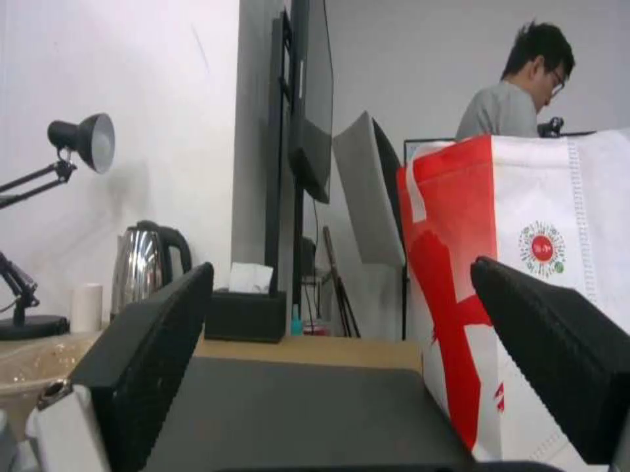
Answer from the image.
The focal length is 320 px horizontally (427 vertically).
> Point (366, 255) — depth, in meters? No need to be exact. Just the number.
2.30
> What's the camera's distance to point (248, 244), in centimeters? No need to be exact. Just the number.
111
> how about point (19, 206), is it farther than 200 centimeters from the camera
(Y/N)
N
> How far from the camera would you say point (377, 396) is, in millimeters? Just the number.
556
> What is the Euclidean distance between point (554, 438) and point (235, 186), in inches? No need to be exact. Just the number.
35
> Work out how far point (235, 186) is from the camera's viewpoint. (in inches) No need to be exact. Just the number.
40
